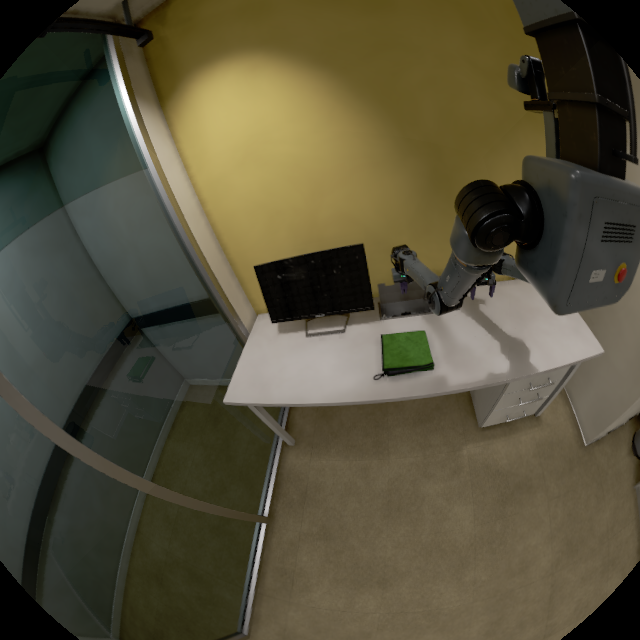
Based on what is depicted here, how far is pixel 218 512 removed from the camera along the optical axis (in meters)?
0.768

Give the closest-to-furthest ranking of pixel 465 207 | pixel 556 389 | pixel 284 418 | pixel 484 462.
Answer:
pixel 465 207, pixel 556 389, pixel 484 462, pixel 284 418

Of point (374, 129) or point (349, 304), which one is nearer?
point (374, 129)

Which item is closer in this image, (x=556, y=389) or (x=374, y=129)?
(x=374, y=129)

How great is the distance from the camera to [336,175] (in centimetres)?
86.4

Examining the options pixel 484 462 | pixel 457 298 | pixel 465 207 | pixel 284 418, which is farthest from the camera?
pixel 284 418

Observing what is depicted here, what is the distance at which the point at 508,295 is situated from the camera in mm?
973

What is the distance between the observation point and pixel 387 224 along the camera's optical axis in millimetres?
984

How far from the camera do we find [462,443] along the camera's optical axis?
1.172m

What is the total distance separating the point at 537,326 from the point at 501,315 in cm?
19.5

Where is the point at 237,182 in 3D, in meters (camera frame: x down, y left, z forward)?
(-0.612, 0.367, 0.910)

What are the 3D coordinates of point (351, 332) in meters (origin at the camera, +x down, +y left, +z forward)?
(0.058, -0.146, 1.108)

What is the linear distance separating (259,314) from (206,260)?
1.668ft

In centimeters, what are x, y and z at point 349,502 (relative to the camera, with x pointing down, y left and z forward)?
(106.4, -17.2, 111.9)

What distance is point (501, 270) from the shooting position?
0.741m

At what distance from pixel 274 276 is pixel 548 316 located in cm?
134.2

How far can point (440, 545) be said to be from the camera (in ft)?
2.502

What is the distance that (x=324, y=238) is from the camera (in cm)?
106.9

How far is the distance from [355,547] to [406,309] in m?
1.366

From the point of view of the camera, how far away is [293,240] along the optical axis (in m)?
1.091

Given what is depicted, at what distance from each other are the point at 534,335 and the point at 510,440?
0.788m
